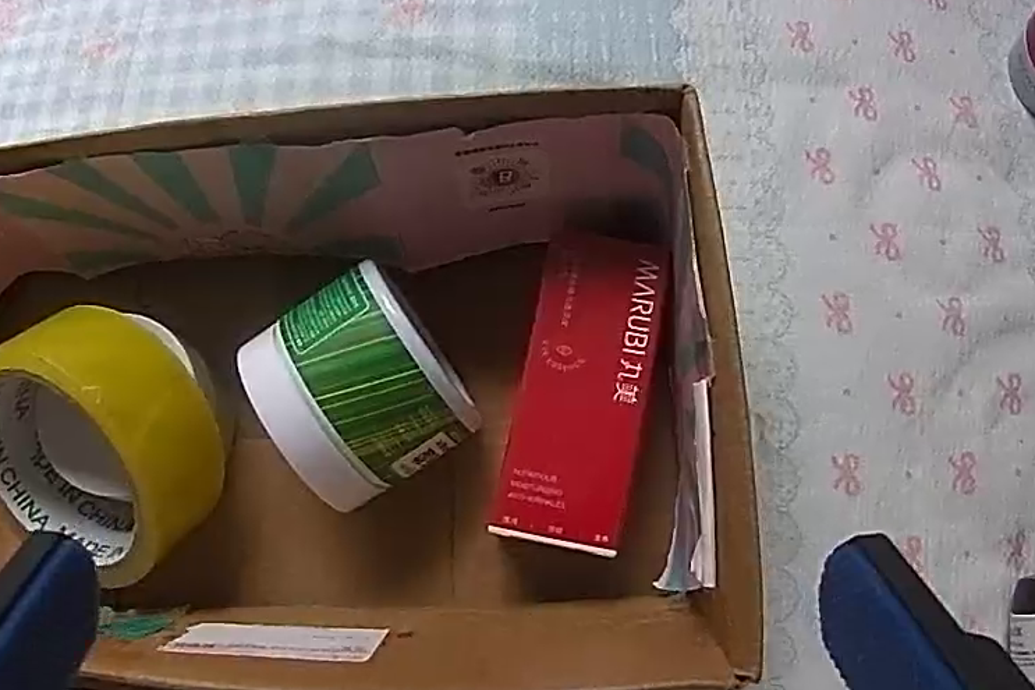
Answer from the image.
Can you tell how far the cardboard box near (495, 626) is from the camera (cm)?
25.4 cm
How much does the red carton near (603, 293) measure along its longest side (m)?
0.102 m
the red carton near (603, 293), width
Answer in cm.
4.1 cm
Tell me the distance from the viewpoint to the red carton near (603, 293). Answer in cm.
28.1 cm
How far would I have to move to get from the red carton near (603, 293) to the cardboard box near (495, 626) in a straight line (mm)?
114 mm
